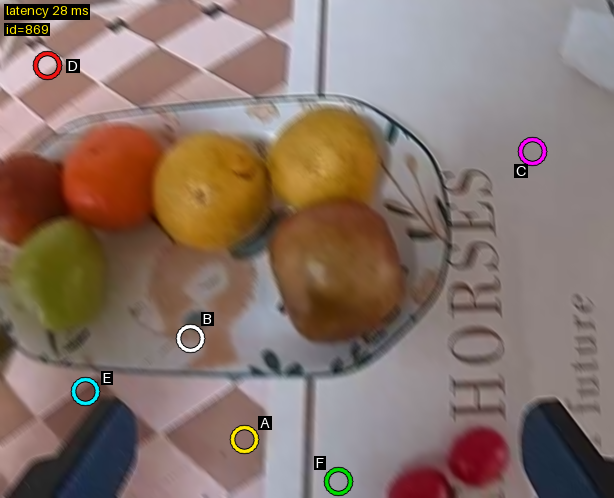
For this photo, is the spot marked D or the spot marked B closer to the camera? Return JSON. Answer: {"answer": "spot marked B"}
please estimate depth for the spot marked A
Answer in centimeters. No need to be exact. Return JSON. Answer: {"answer_cm": 27}
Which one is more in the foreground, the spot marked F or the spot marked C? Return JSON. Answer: {"answer": "spot marked F"}
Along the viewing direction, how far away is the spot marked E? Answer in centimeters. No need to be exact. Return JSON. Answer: {"answer_cm": 29}
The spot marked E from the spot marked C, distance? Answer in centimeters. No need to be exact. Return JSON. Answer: {"answer_cm": 30}
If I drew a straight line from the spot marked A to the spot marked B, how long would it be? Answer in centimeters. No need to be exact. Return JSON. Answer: {"answer_cm": 6}
